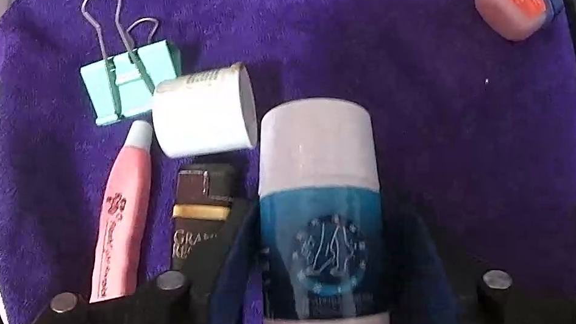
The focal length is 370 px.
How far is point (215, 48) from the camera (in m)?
0.16
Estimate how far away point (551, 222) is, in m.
0.12
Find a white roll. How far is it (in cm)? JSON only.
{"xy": [205, 116], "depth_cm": 11.5}
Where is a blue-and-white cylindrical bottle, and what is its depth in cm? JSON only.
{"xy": [321, 238], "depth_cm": 9.1}
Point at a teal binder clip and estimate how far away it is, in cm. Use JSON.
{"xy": [126, 79], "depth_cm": 13.4}
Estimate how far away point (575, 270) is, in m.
0.11
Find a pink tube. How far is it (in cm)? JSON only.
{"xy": [119, 208], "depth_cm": 11.4}
